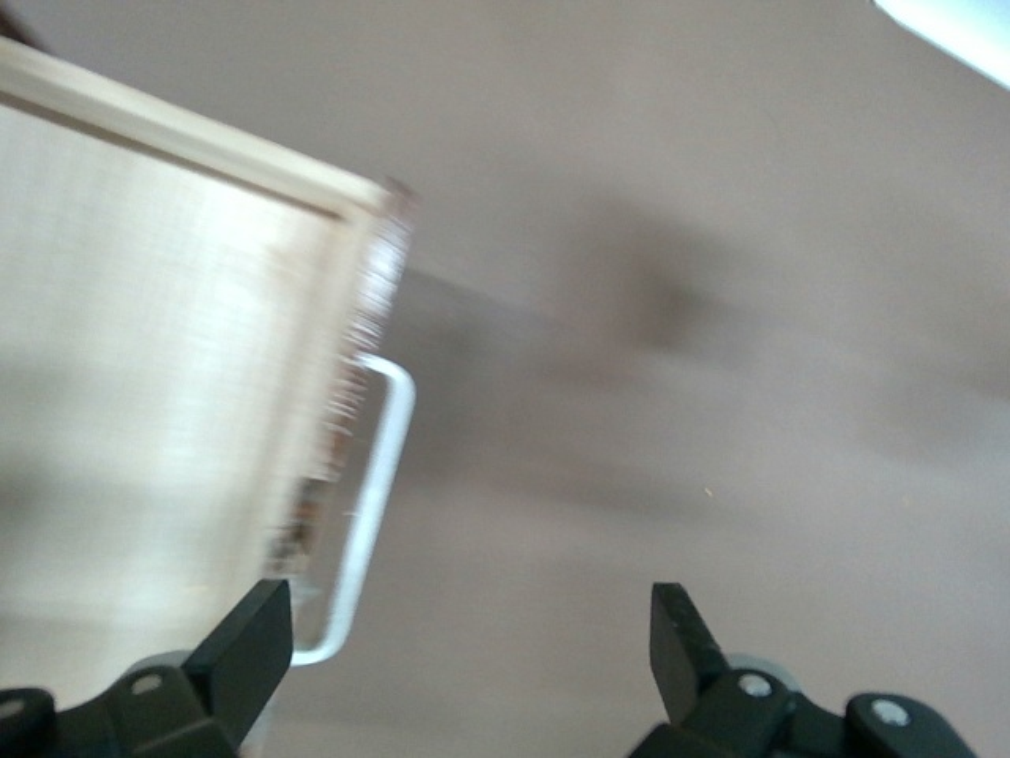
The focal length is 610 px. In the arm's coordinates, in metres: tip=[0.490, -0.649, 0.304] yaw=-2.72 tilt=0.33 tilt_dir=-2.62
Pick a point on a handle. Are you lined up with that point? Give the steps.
Handle: pixel (398, 406)
Going straight down, the gripper lands at: (365, 448)
Offset right in the picture ≈ 0.025 m
Offset up in the picture ≈ 0.031 m
Picture right, in the arm's axes = (cos(yaw), sin(yaw)) = (cos(-2.72), sin(-2.72)) = (-0.912, -0.409)
Picture up, in the arm's axes = (-sin(yaw), cos(yaw)) = (0.409, -0.912)
Move = offset right * picture right + offset up * picture up = 0.025 * (-0.912, -0.409) + 0.031 * (0.409, -0.912) = (-0.010, -0.038) m
New position = tip + move = (0.490, -0.649) + (-0.010, -0.038) = (0.480, -0.687) m
Distance to move = sqrt((-0.010)^2 + (-0.038)^2) = 0.039 m
Lined up (within 0.02 m)? 0.039 >= 0.02, so no
